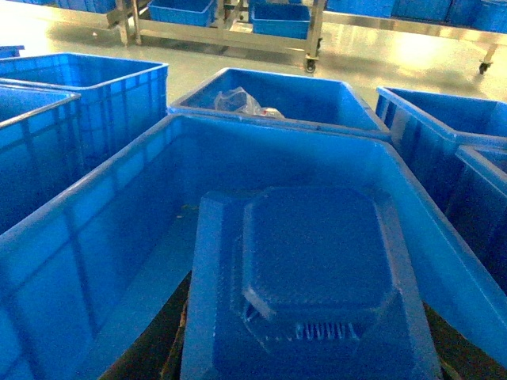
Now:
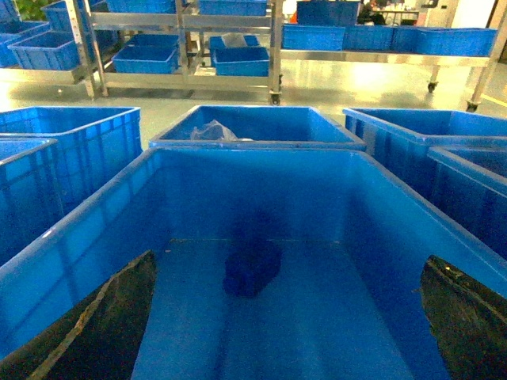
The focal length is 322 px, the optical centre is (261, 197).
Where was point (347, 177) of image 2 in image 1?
[366, 167]
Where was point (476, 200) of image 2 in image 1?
[497, 211]
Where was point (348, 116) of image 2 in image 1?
[381, 96]
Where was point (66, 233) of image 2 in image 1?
[73, 203]
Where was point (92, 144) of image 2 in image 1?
[116, 100]
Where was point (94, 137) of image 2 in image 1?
[119, 93]
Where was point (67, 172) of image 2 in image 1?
[90, 127]
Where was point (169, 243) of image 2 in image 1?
[181, 209]
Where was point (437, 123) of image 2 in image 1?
[478, 114]
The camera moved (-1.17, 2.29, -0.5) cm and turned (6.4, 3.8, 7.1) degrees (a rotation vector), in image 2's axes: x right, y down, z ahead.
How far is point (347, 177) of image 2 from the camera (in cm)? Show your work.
In image 1: (366, 167)
Lens distortion: small
Corrected for the turn = (366, 167) rotated by (-6.4, -3.8, -7.1) degrees = (340, 192)
Disparity in y = 192 - 177 = 15 px
Pixels from centre = 192 - 197 = -5 px
Depth = (focal length * move down - pixels from centre * move ahead) / disparity = (322 * 2.29 - (-5) * (-0.5)) / 15 = (737.38 - 2.5) / 15 = 734.88 / 15 = 49.0 cm
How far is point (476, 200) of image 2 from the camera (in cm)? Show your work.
In image 1: (497, 211)
Lens distortion: small
Corrected for the turn = (497, 211) rotated by (-6.4, -3.8, -7.1) degrees = (469, 219)
Disparity in y = 219 - 200 = 19 px
Pixels from centre = 219 - 197 = 22 px
Depth = (focal length * move down - pixels from centre * move ahead) / disparity = (322 * 2.29 - 22 * (-0.5)) / 19 = (737.38 - (-11)) / 19 = 748.38 / 19 = 39.4 cm
